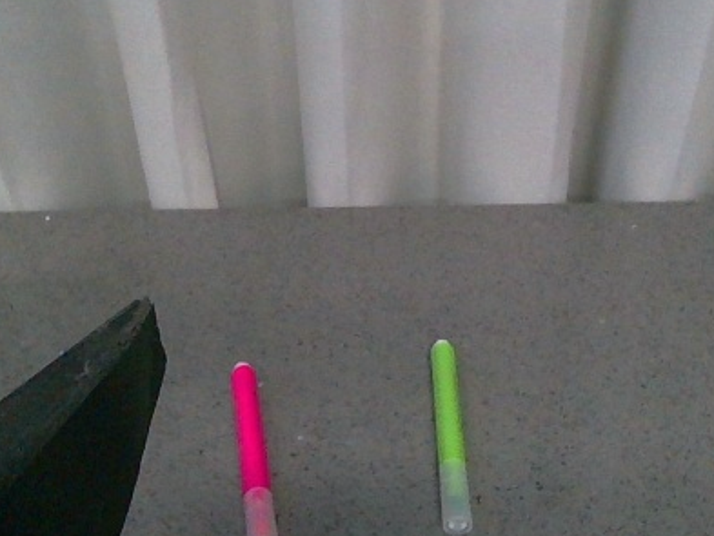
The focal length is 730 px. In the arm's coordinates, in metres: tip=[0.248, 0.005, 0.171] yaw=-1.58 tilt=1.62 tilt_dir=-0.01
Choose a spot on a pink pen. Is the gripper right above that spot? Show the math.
Pink pen: at (247, 407)
Where the gripper would land: below the picture
Error right in the picture ~ -0.102 m
Error up in the picture ~ 0.239 m
Picture right, in the arm's axes = (cos(yaw), sin(yaw)) = (cos(-1.58), sin(-1.58)) = (-0.009, -1.000)
Picture up, in the arm's axes = (-sin(yaw), cos(yaw)) = (1.000, -0.009)
Move = error right * picture right + error up * picture up = -0.102 * (-0.009, -1.000) + 0.239 * (1.000, -0.009) = (0.240, 0.100) m
Goal = tip + move = (0.248, 0.005) + (0.240, 0.100) = (0.488, 0.105) m
Distance to move = sqrt(0.240**2 + 0.100**2) = 0.260 m
Lined up (within 0.02 m)? 0.260 >= 0.02, so no
